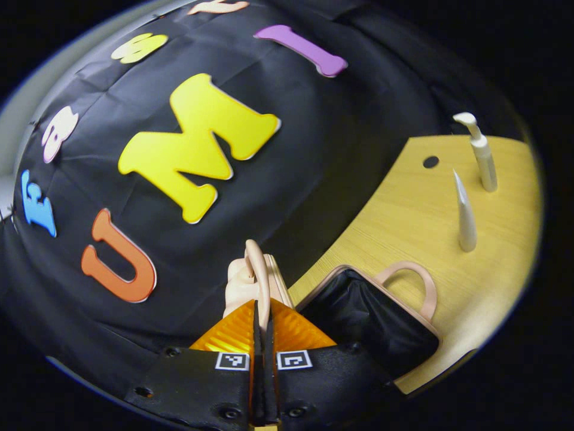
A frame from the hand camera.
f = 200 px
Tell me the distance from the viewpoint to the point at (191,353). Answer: 0.052 m
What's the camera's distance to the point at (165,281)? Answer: 0.403 m
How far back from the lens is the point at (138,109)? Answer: 0.298 m
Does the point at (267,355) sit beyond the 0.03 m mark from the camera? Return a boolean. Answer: true
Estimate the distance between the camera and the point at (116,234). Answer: 0.348 m
